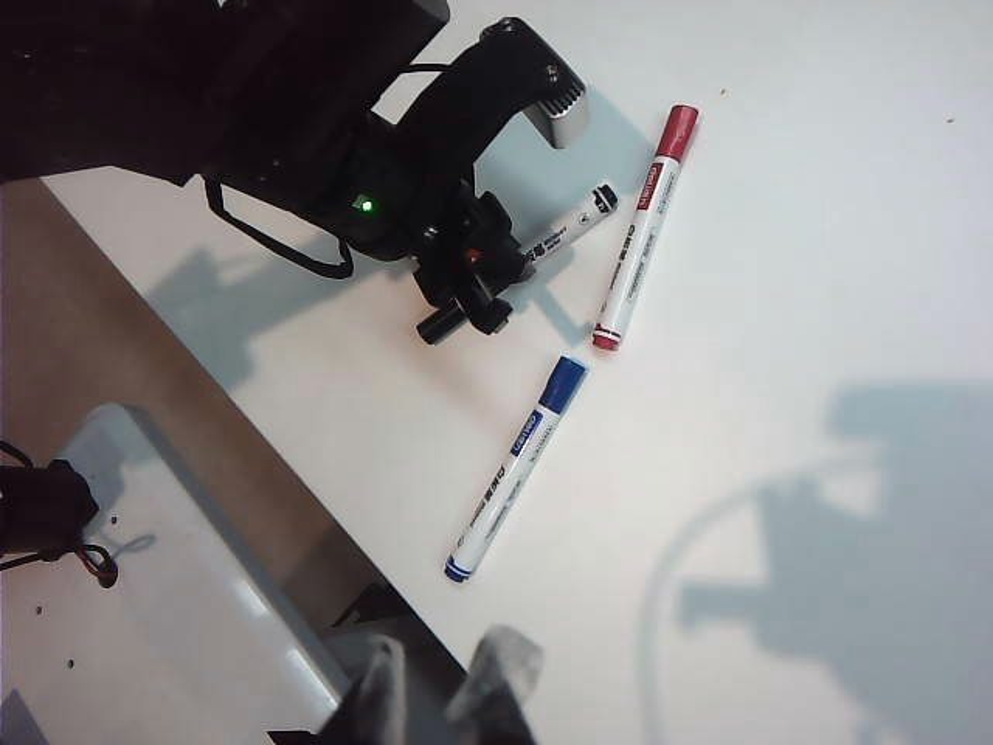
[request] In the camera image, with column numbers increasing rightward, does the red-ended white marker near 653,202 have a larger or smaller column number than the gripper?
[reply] larger
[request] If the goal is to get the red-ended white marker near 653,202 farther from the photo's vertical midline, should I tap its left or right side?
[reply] left
